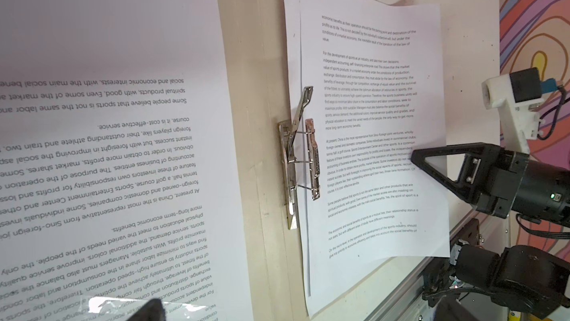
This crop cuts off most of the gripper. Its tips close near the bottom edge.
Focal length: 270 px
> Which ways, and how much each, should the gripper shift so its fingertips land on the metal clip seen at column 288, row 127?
left by 0.004 m, up by 0.002 m, forward by 0.180 m
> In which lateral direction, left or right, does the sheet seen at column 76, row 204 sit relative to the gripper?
left
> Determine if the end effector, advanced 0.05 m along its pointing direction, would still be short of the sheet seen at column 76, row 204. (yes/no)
yes
